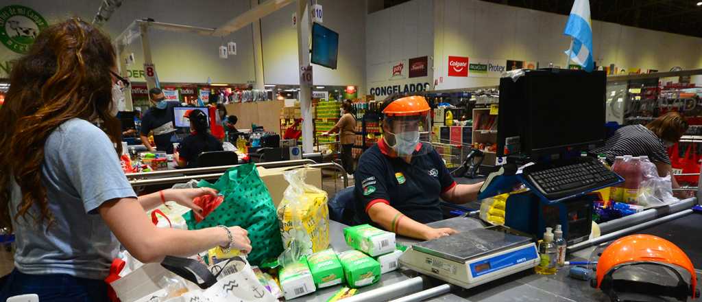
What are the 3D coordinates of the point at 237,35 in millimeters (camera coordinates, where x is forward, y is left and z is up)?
(11953, 3885, 3956)

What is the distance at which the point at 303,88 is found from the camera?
180 inches

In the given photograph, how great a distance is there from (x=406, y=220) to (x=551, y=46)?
14201mm

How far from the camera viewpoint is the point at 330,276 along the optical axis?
1.22m

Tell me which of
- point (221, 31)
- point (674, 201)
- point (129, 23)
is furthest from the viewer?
point (129, 23)

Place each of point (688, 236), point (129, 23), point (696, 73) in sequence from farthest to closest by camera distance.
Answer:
1. point (129, 23)
2. point (696, 73)
3. point (688, 236)

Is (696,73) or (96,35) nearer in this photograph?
(96,35)

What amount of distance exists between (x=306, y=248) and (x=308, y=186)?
282 millimetres

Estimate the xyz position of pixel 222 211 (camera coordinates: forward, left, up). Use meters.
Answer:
(1.29, 0.47, -0.22)

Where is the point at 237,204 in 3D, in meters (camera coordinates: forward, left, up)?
(1.28, 0.42, -0.20)

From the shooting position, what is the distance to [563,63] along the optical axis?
13727 mm

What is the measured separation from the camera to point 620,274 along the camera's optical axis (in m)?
1.10

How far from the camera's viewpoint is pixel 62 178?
98 cm

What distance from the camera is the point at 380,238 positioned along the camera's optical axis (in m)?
1.35

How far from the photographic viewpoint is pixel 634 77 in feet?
14.6

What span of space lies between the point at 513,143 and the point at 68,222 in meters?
1.55

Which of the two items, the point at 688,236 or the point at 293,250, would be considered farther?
the point at 688,236

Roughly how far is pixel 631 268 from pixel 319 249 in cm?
106

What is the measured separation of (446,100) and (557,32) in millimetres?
8036

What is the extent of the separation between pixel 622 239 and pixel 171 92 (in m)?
10.1

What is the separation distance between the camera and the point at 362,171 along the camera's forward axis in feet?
6.77

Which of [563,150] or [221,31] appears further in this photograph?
[221,31]

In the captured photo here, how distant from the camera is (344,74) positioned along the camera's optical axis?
520 inches
